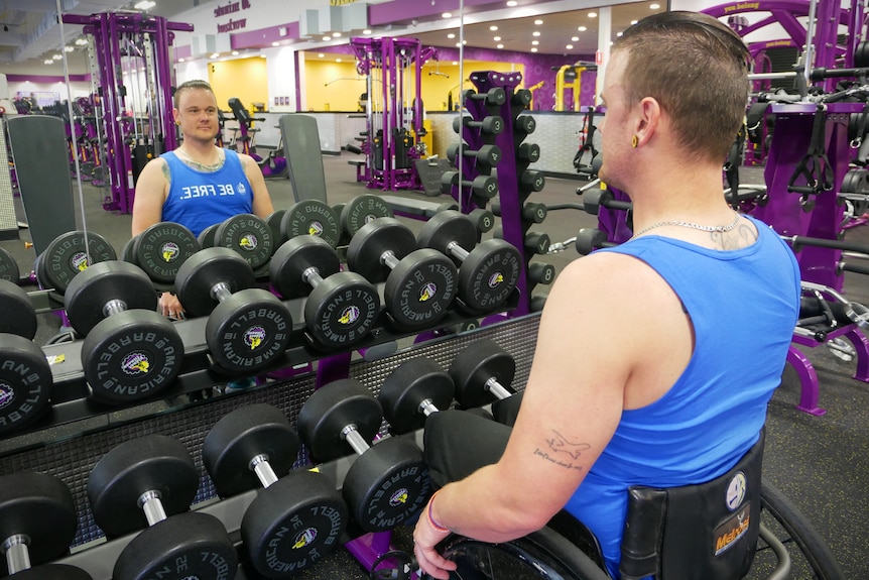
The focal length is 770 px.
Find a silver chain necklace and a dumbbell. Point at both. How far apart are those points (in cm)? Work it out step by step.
Silver chain necklace: at (692, 226), depth ~ 101.1 cm
Dumbbell: at (374, 465), depth ~ 137.4 cm
Offset across the image ~ 59.3 cm
Depth offset = 137.4 - 101.1 = 36.3 cm
Total distance = sqrt(offset across the image**2 + depth offset**2) = sqrt(59.3**2 + 36.3**2) = 69.5 cm
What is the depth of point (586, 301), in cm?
96.4
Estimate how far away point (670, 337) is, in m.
0.959
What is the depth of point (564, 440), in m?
0.979
